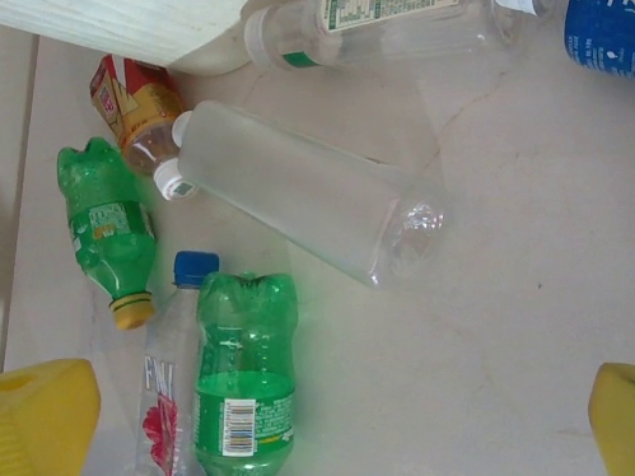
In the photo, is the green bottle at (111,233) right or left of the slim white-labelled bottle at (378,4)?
left
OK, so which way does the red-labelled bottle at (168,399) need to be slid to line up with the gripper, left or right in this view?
right
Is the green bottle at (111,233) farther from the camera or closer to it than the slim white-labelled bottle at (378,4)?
farther
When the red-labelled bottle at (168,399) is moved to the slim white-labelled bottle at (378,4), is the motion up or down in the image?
up
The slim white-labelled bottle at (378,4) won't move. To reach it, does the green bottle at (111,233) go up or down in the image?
up
